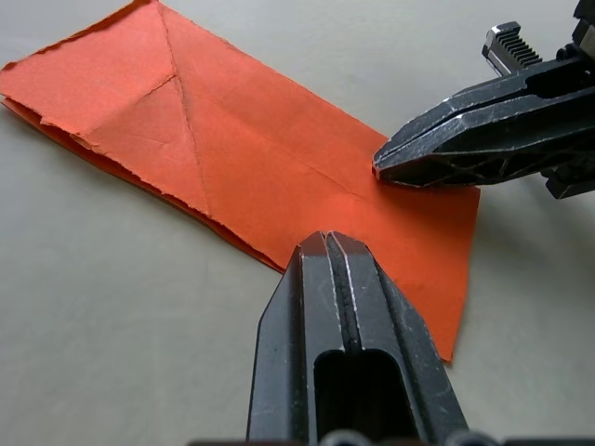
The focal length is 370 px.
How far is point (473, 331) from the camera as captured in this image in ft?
0.353

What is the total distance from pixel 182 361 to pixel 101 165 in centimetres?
5.7

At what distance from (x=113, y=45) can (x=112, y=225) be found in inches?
2.60

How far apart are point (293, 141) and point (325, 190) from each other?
21 mm

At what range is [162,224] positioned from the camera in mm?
100

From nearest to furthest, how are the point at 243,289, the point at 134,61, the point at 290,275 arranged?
the point at 290,275, the point at 243,289, the point at 134,61

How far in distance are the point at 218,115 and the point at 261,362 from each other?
0.086 metres

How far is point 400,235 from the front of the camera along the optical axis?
12.0 cm

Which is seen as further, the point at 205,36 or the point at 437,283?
the point at 205,36

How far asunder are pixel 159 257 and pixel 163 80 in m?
0.058

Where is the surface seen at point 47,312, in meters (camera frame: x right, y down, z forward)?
(-0.057, 0.021, 0.083)

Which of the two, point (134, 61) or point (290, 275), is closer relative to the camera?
point (290, 275)

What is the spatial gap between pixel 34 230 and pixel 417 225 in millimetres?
113

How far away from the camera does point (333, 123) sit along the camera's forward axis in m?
0.136

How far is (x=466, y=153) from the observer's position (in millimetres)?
112

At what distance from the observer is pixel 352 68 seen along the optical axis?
0.161 meters

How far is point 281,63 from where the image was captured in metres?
0.149

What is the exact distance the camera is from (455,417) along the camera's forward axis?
0.053 m

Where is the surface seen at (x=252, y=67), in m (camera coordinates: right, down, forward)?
(-0.016, -0.058, 0.137)

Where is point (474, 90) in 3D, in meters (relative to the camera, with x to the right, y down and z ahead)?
(0.058, -0.042, 0.117)

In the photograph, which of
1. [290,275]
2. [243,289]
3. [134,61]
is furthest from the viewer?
[134,61]

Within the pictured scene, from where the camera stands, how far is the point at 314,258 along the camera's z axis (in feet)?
0.246

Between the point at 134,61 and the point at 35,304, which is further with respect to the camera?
the point at 134,61
